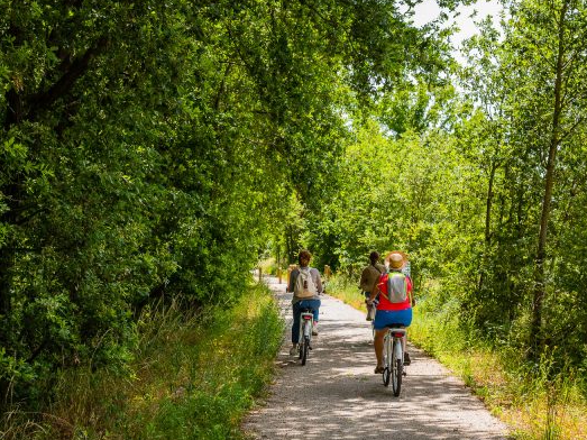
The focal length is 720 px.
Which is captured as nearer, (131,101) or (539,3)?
(131,101)

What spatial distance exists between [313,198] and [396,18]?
5476 mm

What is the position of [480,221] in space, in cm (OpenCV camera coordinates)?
(417, 4, 1580)

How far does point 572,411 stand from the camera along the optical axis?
8060 millimetres

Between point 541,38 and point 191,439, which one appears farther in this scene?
point 541,38

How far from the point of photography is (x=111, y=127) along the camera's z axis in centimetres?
721

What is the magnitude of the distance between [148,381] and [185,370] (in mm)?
663

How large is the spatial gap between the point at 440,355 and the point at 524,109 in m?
4.96

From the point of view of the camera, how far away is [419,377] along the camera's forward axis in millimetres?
11690

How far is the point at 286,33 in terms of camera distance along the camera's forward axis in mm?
12920

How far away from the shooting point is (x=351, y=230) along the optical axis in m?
35.9

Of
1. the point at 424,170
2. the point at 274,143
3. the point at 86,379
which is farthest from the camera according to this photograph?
the point at 424,170

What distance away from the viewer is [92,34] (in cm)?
708

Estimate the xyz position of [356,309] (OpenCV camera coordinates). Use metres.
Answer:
(2.50, 3.55, 28.53)

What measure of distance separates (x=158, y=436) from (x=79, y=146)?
2.93 m

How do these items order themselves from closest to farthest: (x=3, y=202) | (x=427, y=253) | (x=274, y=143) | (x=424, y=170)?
(x=3, y=202)
(x=274, y=143)
(x=427, y=253)
(x=424, y=170)

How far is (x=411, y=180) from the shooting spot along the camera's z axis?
89.3ft

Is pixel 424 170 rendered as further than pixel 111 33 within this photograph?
Yes

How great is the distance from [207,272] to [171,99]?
8720mm

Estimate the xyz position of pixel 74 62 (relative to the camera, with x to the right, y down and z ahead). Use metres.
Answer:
(-2.23, -1.61, 7.54)

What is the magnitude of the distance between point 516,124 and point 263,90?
4.72 meters

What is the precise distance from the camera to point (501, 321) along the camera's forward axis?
48.1 feet

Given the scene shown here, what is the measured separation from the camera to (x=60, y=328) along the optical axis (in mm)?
7117
